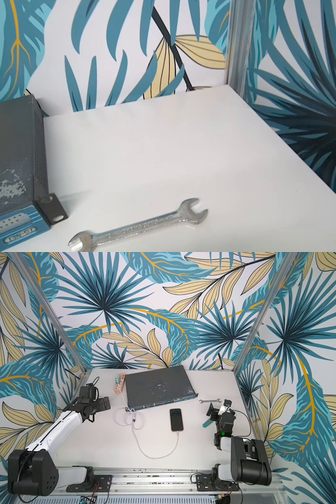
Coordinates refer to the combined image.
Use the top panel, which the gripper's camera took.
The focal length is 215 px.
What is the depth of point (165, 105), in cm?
45.0
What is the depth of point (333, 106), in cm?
29.8
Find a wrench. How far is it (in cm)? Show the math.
Pixel: (139, 228)
Edge pixels: (70, 247), (194, 211)
Size in pixels = sqrt((194 - 70)^2 + (247 - 211)^2) = 129 px
Physical size: about 14.0 cm
Depth = focal length * physical size / size in pixels = 215 * 14.0 / 129 = 23.3 cm
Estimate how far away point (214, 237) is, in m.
0.221
